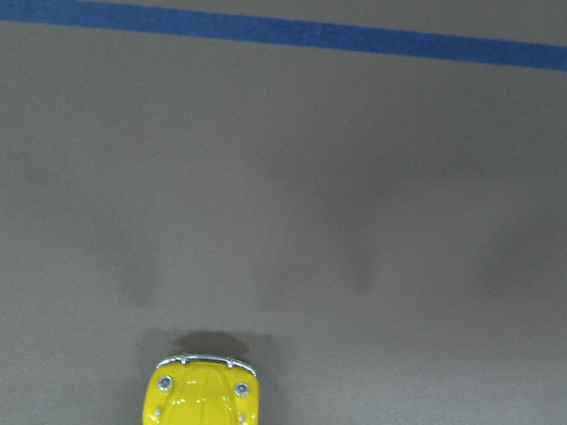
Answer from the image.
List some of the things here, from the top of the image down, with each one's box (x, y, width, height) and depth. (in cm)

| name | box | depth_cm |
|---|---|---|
| blue tape strip | [0, 0, 567, 71] | 16.3 |
| yellow toy car | [143, 354, 117, 71] | 16.7 |

